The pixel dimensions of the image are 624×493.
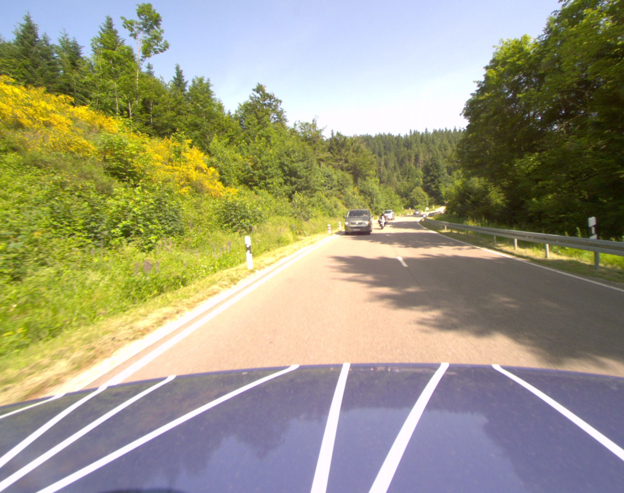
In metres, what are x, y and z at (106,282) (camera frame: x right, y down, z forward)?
(-4.85, 0.81, 7.80)

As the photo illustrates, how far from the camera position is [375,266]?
356 inches

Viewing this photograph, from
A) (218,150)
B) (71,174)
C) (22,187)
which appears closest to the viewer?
(22,187)

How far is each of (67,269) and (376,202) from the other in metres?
61.6

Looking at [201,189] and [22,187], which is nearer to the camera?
[22,187]

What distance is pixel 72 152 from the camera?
15.7 metres

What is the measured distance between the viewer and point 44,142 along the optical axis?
15.9m

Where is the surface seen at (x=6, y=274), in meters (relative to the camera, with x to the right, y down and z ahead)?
(-5.89, 0.51, 6.58)

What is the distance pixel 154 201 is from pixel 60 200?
2.95 meters

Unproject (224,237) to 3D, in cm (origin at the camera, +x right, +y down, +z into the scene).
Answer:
(-414, -50, 1481)

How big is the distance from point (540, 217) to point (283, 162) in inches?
1180

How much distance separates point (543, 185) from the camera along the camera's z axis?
17.7m

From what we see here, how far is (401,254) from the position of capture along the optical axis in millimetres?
11299

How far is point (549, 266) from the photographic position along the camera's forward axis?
7.75 m

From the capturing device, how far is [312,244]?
53.1ft

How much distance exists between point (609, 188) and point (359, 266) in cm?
1117

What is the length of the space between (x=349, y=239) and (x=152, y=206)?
10926mm

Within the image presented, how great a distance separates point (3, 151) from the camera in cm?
1393

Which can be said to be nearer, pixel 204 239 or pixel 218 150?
pixel 204 239

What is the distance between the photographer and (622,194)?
10348mm

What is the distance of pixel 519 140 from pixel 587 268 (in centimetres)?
2069

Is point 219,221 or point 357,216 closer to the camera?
point 219,221

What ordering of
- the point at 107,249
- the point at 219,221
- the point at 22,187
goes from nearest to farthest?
the point at 107,249, the point at 22,187, the point at 219,221
